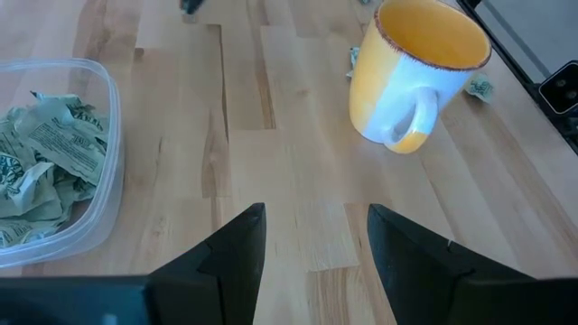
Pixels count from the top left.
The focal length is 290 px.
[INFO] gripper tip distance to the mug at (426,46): 21.4 cm
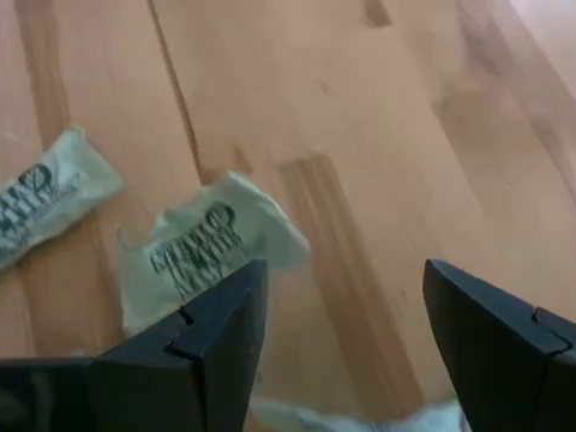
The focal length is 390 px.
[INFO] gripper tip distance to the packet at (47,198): 9.4 cm
